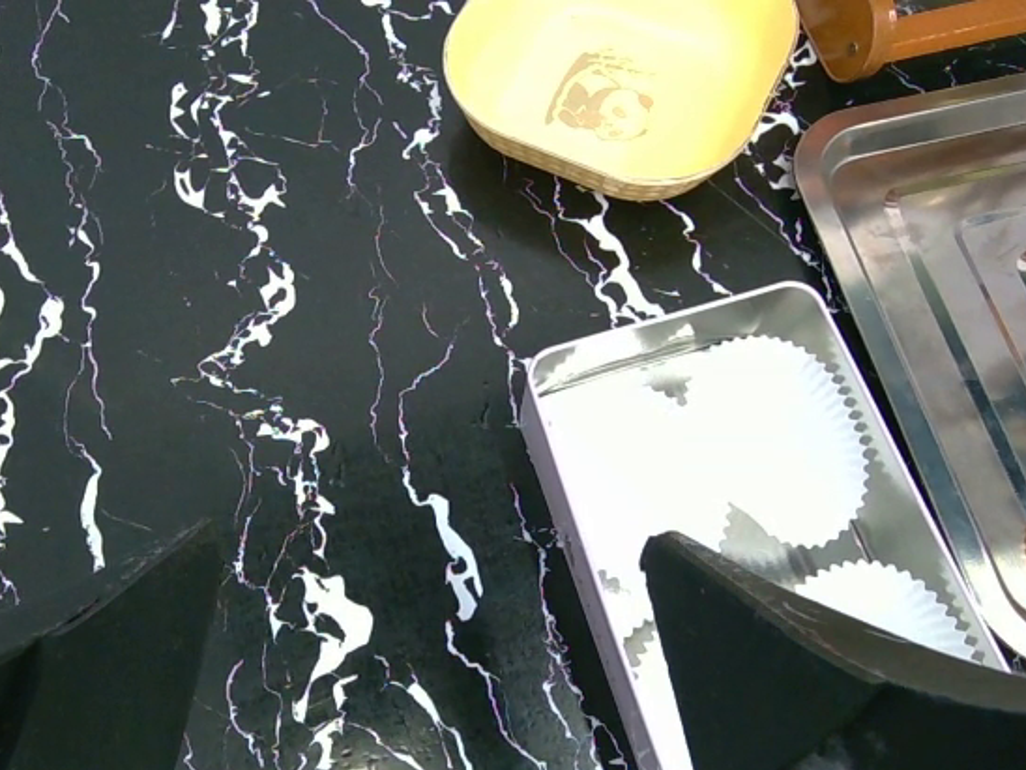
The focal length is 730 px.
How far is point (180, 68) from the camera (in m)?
0.376
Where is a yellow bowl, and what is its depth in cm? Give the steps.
Pixel: (628, 98)
Edge pixels: (457, 100), (768, 100)
Size in the image = 768 - 457 = 311 px
Real size ≈ 13.6 cm
Depth = focal length · real size / size in the image = 730 · 13.6 / 311 = 31.9 cm
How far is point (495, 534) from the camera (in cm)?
29.6
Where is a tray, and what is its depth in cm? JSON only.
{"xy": [920, 186], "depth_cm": 33.6}
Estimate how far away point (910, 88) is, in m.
0.354
